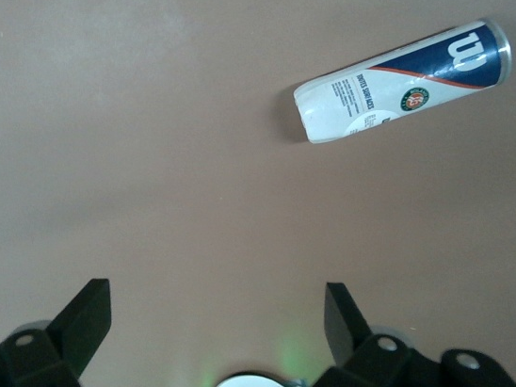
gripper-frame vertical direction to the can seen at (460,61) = up
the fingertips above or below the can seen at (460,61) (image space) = below
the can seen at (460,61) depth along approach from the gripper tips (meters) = 0.22
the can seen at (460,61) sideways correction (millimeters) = 233 to the right
